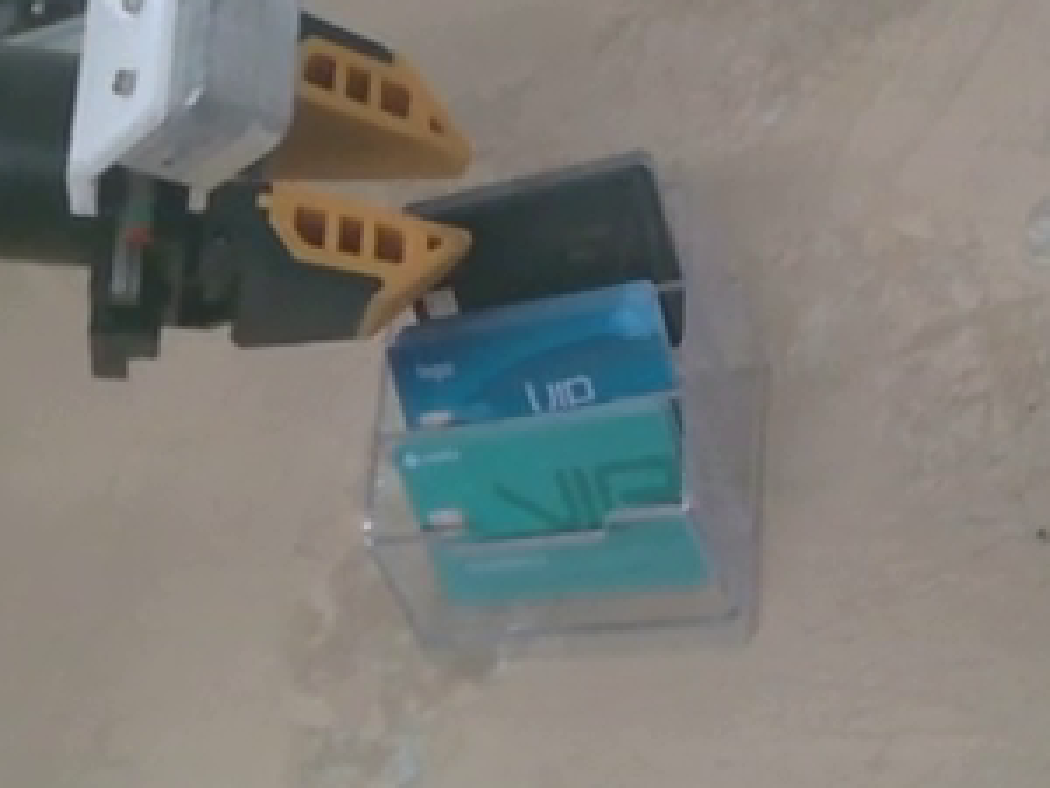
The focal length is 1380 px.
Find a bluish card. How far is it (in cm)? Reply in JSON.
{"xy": [589, 348], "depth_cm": 39.7}
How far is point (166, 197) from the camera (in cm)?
33.8
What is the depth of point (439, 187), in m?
0.561
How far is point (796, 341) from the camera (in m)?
0.433
